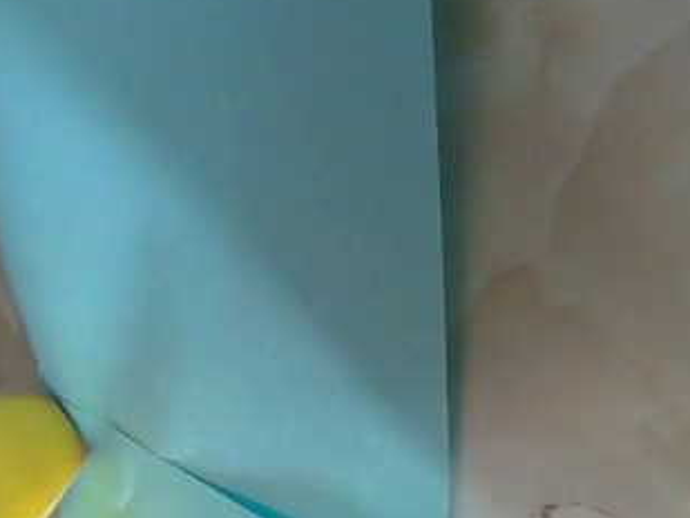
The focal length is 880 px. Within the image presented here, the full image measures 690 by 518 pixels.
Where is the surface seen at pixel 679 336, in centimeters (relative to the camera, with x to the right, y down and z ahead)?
(3.1, 0.7, 8.1)

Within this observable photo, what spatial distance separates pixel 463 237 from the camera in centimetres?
9.5

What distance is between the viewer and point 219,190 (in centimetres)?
11.9

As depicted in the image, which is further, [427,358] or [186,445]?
[186,445]

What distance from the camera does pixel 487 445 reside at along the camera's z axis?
0.329ft

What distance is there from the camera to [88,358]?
15.4 centimetres

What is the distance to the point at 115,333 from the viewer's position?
5.75 inches

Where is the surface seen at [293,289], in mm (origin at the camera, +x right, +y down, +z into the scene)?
(-7, 4, 115)

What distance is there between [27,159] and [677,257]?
4.27 inches

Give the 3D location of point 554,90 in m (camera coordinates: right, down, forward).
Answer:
(0.020, -0.016, 0.083)

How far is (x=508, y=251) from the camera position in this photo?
9.1 centimetres

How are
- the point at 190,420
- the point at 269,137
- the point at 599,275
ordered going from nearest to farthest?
the point at 599,275
the point at 269,137
the point at 190,420

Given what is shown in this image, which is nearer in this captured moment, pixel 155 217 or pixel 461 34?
pixel 461 34

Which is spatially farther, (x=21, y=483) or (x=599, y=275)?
(x=21, y=483)

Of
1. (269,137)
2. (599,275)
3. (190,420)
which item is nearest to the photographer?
(599,275)

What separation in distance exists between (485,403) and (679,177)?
1.37 inches

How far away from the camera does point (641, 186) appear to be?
0.261ft

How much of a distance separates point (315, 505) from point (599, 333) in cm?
5.6

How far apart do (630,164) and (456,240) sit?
0.022 m

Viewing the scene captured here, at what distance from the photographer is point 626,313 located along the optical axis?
0.275 feet

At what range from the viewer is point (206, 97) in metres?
0.116

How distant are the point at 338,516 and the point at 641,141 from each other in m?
0.070
